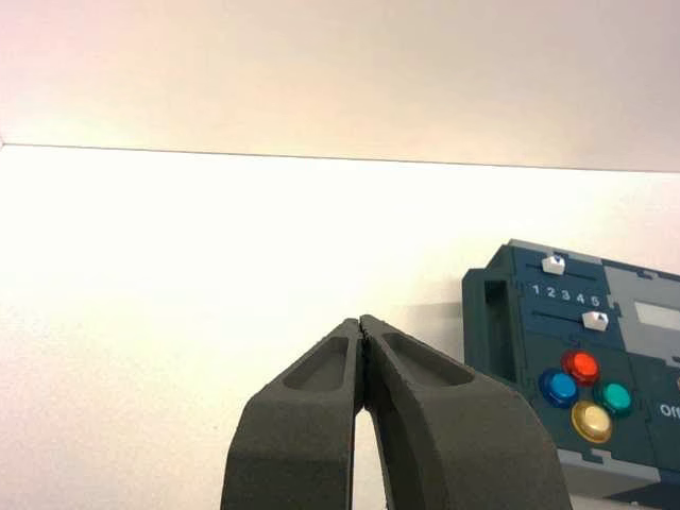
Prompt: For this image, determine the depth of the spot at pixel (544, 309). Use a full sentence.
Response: The camera is separated from the spot at pixel (544, 309) by 16.9 in.

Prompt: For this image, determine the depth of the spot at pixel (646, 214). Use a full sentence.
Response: The camera is separated from the spot at pixel (646, 214) by 25.8 in.

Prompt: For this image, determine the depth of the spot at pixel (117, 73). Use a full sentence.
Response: The camera is separated from the spot at pixel (117, 73) by 19.1 in.

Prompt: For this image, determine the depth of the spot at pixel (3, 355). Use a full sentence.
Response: The camera is separated from the spot at pixel (3, 355) by 15.7 in.

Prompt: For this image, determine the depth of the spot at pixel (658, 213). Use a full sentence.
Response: The camera is separated from the spot at pixel (658, 213) by 26.1 in.

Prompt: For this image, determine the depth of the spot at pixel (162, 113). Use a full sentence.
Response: The camera is separated from the spot at pixel (162, 113) by 20.8 in.

